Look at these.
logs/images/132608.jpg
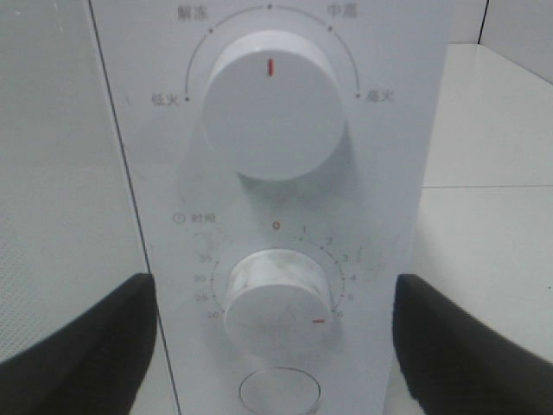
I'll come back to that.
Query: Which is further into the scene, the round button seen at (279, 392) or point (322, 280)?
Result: round button seen at (279, 392)
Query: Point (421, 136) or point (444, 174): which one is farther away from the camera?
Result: point (444, 174)
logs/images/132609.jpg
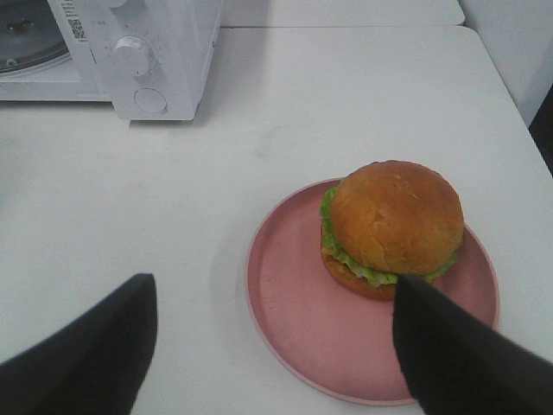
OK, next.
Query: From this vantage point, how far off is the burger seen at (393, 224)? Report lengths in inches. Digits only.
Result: 12.0
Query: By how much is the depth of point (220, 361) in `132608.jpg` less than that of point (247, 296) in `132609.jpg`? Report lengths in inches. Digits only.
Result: 6.5
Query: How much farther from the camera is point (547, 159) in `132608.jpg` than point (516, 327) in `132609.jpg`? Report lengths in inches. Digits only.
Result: 5.5
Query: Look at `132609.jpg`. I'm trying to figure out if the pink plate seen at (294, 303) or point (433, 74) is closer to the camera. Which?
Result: pink plate seen at (294, 303)
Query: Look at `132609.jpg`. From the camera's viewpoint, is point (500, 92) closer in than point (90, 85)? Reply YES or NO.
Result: NO
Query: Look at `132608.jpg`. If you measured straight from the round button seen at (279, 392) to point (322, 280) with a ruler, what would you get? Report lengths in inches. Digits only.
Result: 3.1
